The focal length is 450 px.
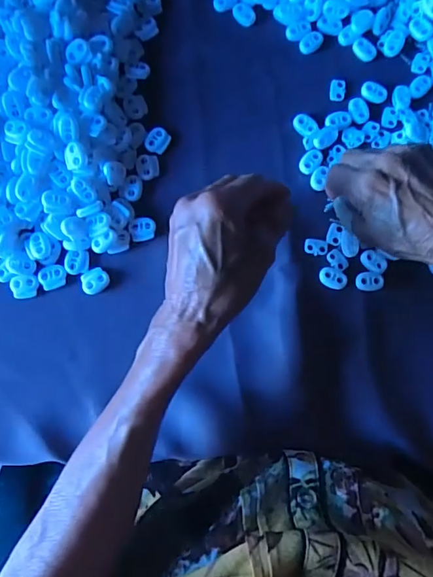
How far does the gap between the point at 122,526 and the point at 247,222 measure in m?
0.211

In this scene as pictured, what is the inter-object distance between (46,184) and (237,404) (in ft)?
0.746

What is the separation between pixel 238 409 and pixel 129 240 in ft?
0.526

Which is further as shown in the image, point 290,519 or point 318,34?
point 318,34

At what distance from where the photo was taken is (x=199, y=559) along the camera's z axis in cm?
28.4

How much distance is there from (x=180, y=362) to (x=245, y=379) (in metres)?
0.104

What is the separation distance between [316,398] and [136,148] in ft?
0.820

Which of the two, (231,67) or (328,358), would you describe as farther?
(231,67)

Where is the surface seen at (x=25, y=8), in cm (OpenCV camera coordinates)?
(-15.4, -22.6, 36.6)

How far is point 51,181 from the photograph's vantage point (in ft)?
1.166

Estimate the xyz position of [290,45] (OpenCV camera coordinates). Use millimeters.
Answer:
(64, -212, 396)

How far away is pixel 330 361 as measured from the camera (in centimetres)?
35.7

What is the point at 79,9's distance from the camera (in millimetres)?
368

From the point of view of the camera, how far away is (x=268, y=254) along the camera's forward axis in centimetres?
28.5

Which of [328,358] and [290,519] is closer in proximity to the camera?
[290,519]

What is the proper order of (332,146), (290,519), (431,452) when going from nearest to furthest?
(290,519), (431,452), (332,146)

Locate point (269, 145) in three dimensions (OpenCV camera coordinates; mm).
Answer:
(45, -121, 384)

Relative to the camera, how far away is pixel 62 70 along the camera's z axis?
1.201 ft

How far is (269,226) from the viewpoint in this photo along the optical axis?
0.956 feet

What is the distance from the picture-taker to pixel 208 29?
1.309 ft

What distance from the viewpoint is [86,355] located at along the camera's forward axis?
0.359 meters

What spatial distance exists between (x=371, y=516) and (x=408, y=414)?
8.9 centimetres

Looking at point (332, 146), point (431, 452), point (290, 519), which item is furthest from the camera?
point (332, 146)
